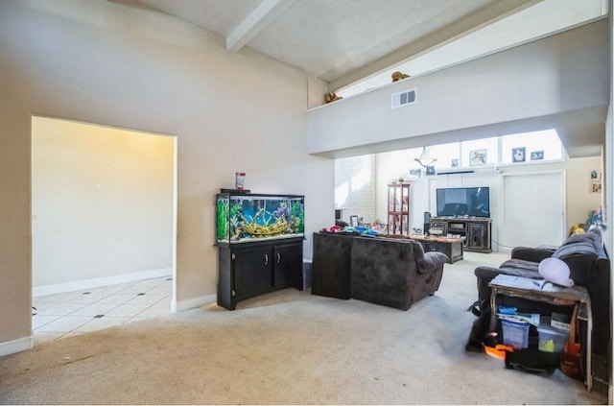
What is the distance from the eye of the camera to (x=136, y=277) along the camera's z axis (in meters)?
4.75

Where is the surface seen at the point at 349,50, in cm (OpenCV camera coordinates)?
(60, -214, 419)

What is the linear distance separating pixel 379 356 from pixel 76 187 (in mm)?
4511

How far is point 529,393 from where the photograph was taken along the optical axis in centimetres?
192

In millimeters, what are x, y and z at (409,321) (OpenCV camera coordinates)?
(1061, 1226, 3104)

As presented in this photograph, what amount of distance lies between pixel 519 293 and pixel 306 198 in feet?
10.0

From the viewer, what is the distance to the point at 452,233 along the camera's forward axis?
26.1 ft

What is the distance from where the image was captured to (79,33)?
281cm

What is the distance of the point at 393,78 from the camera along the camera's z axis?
3879 millimetres

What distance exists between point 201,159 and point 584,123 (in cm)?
399

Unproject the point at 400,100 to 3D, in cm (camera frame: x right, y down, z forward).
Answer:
(112, -122, 356)

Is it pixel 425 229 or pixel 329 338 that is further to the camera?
pixel 425 229

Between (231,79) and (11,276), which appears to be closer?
(11,276)

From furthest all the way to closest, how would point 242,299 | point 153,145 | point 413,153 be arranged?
point 413,153 → point 153,145 → point 242,299

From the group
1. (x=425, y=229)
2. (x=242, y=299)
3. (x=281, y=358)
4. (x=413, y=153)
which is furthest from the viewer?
(x=413, y=153)

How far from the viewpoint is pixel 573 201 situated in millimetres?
6453

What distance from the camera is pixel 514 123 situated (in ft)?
9.50

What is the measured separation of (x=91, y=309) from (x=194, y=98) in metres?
2.73

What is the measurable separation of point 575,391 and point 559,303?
55 centimetres

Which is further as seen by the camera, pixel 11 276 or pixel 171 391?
pixel 11 276

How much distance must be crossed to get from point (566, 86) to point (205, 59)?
368 cm

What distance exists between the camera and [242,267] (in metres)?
3.59

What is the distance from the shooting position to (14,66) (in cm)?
250
